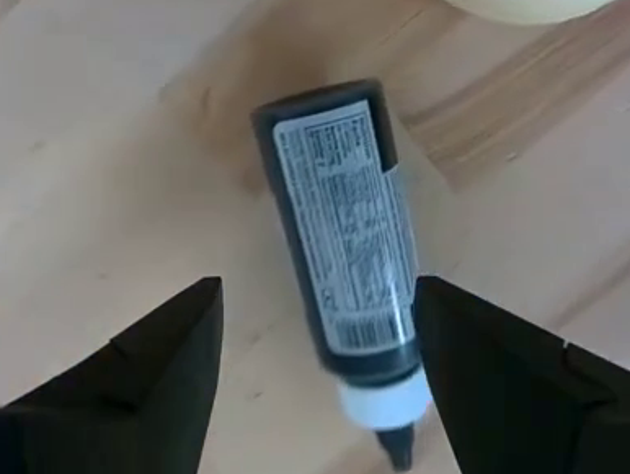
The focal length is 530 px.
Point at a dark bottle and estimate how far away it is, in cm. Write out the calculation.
Pixel: (343, 254)
Edge pixels: (302, 295), (417, 266)
Apparent size = √((417 - 302)² + (295 - 266)²) = 119 px
Actual size ≈ 3.1 cm
Depth = focal length × actual size / apparent size = 530 × 3.1 / 119 = 13.8 cm
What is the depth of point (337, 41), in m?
0.149
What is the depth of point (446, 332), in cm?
8.9
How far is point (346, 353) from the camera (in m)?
0.137
